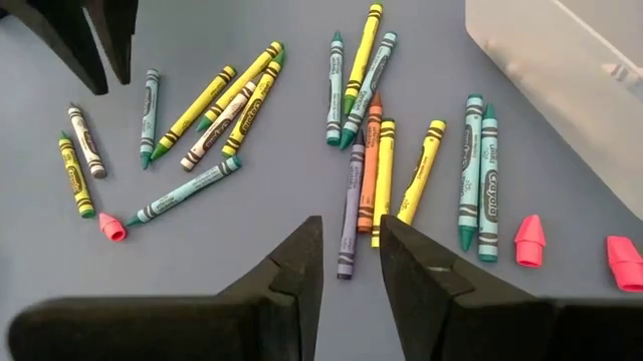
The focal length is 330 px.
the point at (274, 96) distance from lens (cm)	24
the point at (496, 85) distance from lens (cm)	20
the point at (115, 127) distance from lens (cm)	27
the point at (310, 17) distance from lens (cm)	26
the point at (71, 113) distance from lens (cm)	27
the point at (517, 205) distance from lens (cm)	17
